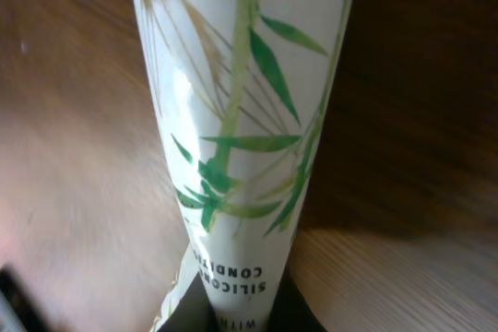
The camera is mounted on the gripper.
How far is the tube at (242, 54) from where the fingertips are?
0.069 m
